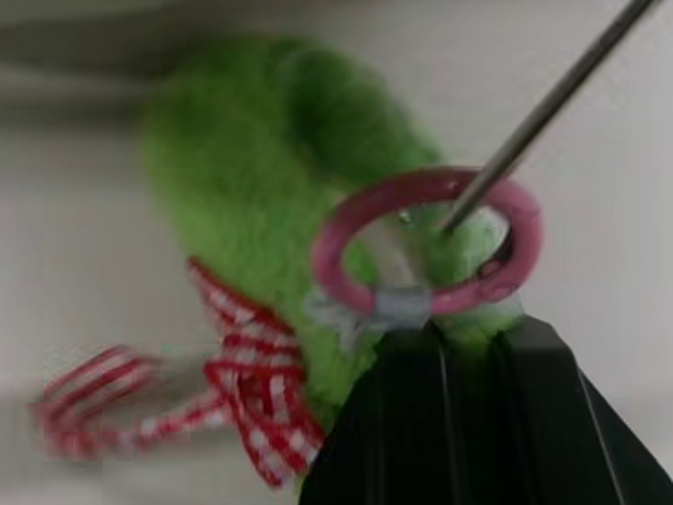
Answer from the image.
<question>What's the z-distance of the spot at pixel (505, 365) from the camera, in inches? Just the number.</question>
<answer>2.9</answer>
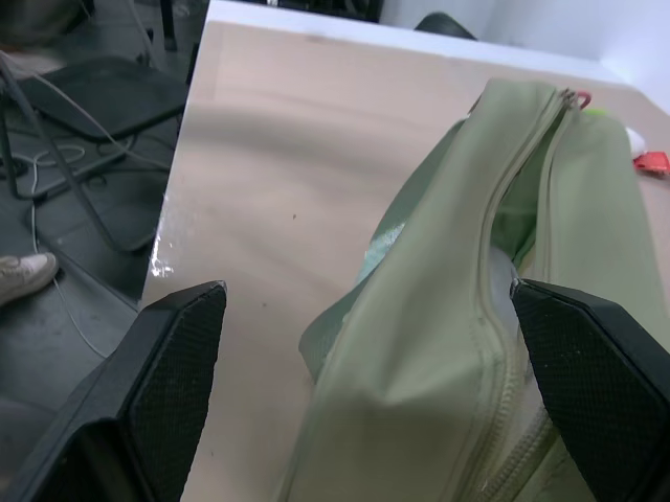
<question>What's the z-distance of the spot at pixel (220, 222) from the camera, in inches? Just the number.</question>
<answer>12.9</answer>
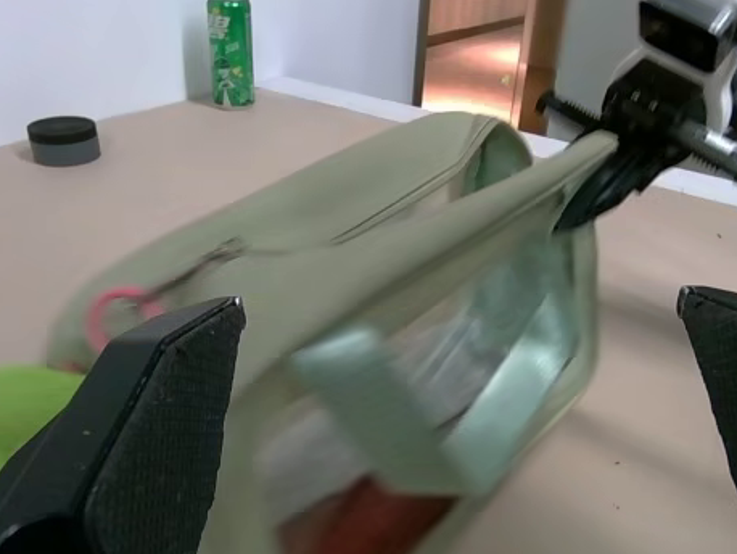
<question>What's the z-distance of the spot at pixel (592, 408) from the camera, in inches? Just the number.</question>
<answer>14.5</answer>
